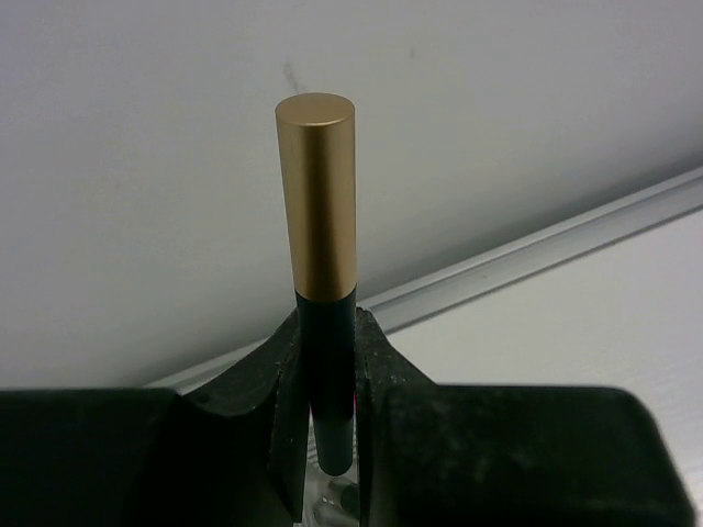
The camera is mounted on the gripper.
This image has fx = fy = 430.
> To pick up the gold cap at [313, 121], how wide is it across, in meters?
0.014 meters
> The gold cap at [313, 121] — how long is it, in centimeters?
4.3 centimeters
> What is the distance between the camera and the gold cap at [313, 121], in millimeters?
73 millimeters
